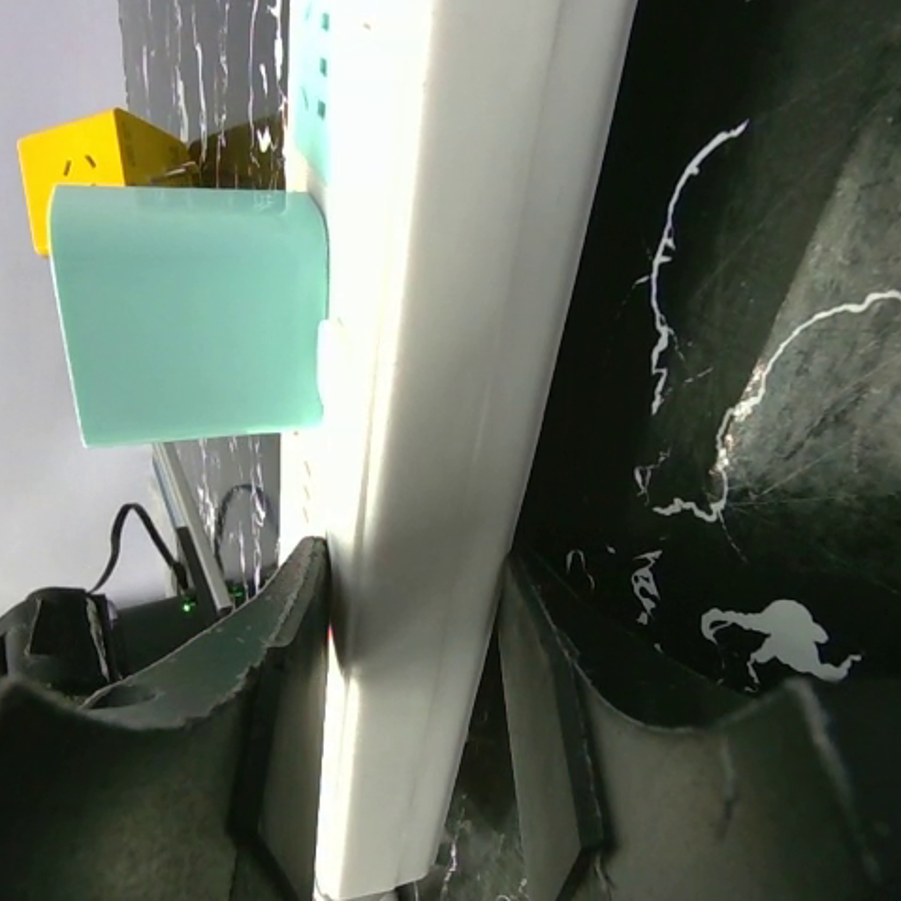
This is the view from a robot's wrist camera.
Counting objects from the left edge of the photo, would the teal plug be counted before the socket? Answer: yes
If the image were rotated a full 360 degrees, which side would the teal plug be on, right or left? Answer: left
